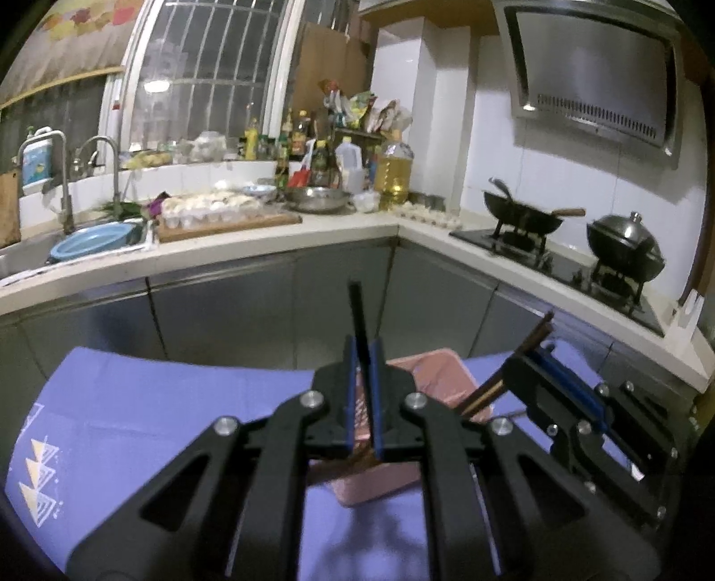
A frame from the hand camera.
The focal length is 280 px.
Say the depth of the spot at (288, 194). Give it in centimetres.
87
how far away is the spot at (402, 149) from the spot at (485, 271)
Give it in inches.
24
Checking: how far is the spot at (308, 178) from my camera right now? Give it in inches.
41
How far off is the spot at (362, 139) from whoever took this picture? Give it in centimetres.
109
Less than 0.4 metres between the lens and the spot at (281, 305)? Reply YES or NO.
NO
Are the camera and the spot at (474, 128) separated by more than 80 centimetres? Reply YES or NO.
YES
